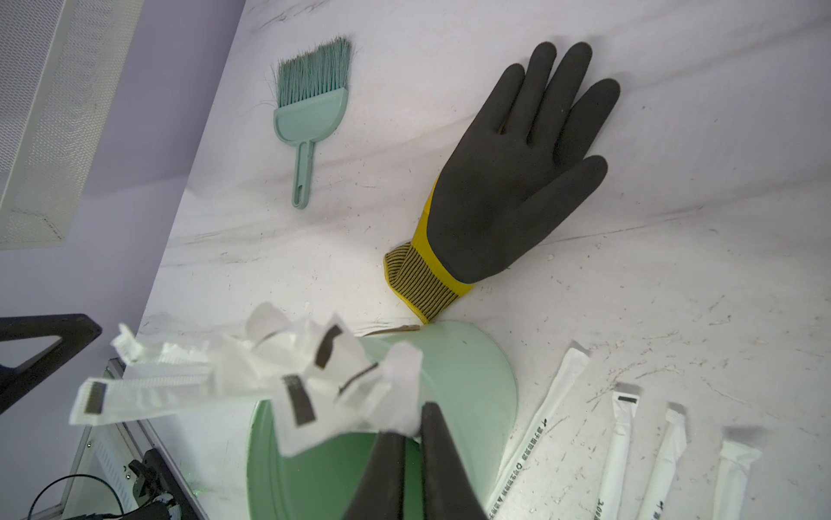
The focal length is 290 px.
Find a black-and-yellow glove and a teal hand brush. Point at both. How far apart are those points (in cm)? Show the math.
Black-and-yellow glove: pixel (517, 180), depth ≈ 23.1 cm
Teal hand brush: pixel (310, 103), depth ≈ 36.7 cm
Offset across the image ≈ 24.3 cm
Depth offset = 36.7 − 23.1 = 13.6 cm
Straight-line distance = √(offset across the image² + depth offset²) = √(24.3² + 13.6²) = 27.8 cm
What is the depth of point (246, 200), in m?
0.413
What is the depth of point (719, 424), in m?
0.178
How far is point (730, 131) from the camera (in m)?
0.193
